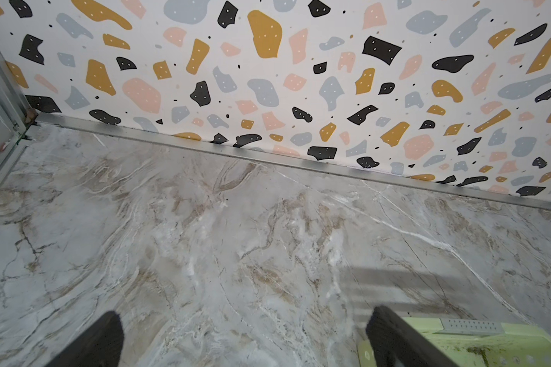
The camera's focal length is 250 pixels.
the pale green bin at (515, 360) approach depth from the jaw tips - 0.119m
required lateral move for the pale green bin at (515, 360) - right
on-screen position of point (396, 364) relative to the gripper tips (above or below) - below
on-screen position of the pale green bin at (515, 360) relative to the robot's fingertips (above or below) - below
